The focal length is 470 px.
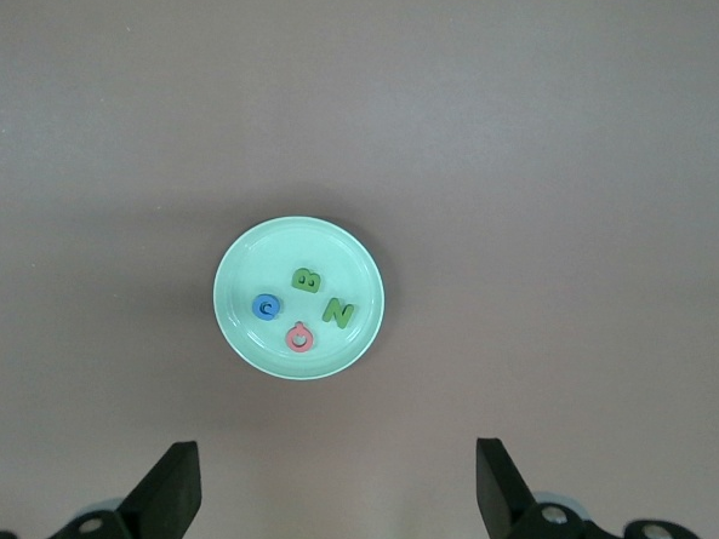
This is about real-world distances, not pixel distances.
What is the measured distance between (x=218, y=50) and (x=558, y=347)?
528mm

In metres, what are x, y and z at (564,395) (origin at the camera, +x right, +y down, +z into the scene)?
(0.265, 0.163, 0.595)

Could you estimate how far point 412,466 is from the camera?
62.3 centimetres

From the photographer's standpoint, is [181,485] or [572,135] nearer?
[181,485]

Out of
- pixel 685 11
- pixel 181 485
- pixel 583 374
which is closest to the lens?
pixel 181 485

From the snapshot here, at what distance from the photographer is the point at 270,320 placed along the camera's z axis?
574 millimetres

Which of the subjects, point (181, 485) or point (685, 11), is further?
point (685, 11)

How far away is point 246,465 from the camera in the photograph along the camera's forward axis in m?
0.626

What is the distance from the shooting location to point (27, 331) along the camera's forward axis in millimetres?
588

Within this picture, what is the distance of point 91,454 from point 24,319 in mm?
199

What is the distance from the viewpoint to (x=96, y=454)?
626 mm

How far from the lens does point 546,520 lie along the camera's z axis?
0.100 m

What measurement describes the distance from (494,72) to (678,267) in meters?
0.323

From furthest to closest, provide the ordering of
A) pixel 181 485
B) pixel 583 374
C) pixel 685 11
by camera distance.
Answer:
pixel 583 374 → pixel 685 11 → pixel 181 485

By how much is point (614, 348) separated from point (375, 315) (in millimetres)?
306

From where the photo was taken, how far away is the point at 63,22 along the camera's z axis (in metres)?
0.508

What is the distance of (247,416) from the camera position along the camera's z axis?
1.999ft

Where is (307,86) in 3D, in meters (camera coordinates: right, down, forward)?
(-0.057, -0.201, 0.518)

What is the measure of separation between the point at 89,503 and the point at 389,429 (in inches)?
16.86

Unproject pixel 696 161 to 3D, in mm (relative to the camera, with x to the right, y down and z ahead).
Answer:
(387, -124, 527)

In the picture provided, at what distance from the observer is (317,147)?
1.747 ft

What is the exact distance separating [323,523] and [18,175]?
0.584 meters

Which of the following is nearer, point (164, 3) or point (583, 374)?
point (164, 3)
